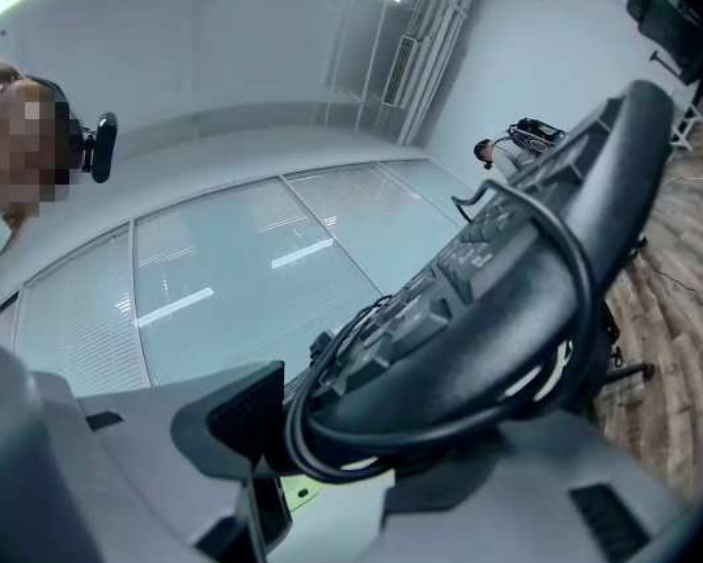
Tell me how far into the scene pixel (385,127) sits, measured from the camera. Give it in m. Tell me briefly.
Looking through the camera, pixel (385,127) is about 2.396m away.
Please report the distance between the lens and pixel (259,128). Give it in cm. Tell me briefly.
Pixel (259,128) has a depth from the camera of 154.0cm.
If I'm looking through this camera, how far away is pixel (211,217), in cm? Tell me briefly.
The camera sees pixel (211,217) at a depth of 90.4cm.
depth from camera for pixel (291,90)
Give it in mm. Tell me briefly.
Pixel (291,90) sits 1517mm from the camera.
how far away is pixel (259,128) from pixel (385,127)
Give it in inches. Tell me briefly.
Pixel (385,127) and pixel (259,128) are 71.0in apart.
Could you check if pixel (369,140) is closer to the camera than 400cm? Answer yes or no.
Yes
